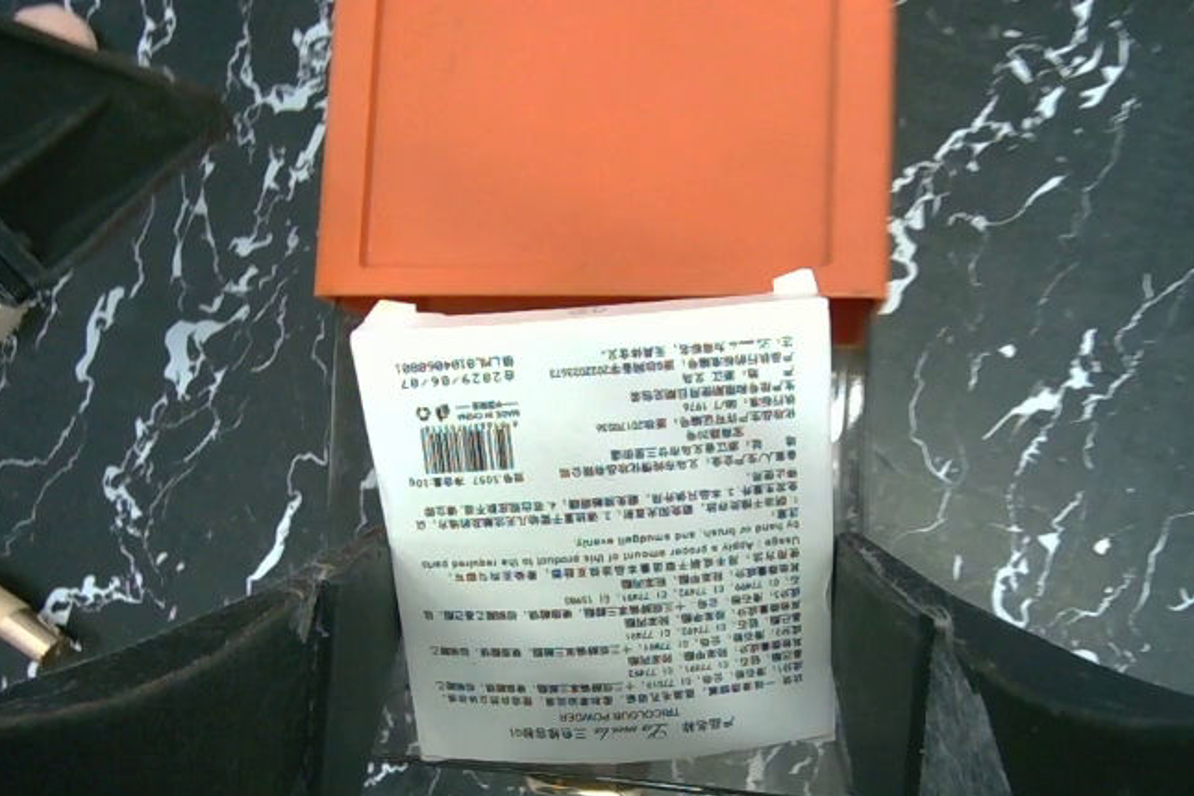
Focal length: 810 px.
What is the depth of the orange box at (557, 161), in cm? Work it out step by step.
Actual size ≈ 16.2 cm
Opposite edges: (325, 156), (890, 170)
Size in pixels = sqrt((890 - 325)^2 + (170 - 156)^2) = 565 px
Depth = focal length * actual size / size in pixels = 810 * 16.2 / 565 = 23.2 cm
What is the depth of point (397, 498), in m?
0.13
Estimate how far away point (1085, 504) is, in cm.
33.6
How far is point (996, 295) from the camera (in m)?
0.35
